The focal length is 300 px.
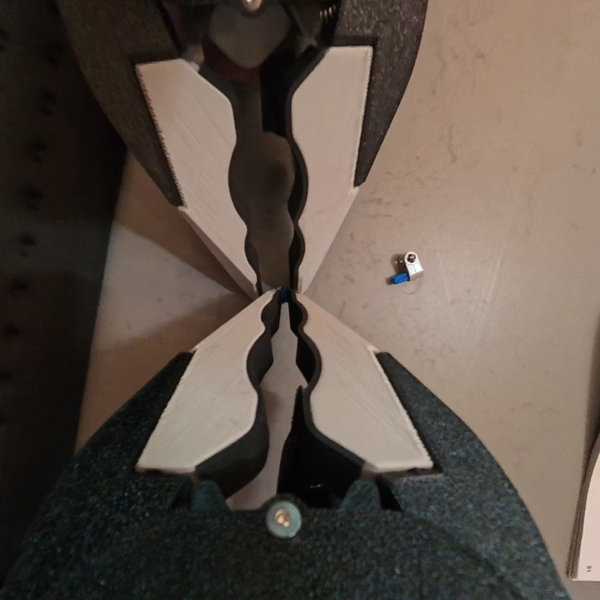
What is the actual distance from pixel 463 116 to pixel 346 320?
0.419 feet

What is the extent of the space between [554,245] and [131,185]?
0.774 ft

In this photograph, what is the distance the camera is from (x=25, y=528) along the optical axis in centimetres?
13.8

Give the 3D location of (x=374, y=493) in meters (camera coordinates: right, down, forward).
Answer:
(0.014, 0.037, 0.056)

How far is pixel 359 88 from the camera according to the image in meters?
0.10

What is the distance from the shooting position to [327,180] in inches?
4.58

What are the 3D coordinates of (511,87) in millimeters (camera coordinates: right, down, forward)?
(114, -114, 181)

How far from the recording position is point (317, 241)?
133 millimetres

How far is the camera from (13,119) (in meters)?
0.14

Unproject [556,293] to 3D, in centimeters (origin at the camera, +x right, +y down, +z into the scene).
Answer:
(14.7, -0.2, 18.3)

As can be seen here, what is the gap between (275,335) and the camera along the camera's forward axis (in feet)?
0.55

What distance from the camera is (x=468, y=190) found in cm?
17.9

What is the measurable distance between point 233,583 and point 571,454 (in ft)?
0.75

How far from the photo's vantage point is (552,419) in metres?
0.18

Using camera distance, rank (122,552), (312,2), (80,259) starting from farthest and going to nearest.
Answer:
(80,259), (312,2), (122,552)

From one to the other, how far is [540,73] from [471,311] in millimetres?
133

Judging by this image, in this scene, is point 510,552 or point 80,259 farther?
point 80,259

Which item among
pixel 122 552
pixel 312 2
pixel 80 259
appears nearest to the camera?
pixel 122 552

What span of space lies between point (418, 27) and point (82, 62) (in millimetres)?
92

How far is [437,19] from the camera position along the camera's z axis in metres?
0.18

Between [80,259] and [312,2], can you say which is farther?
[80,259]

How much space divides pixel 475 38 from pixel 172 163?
182mm
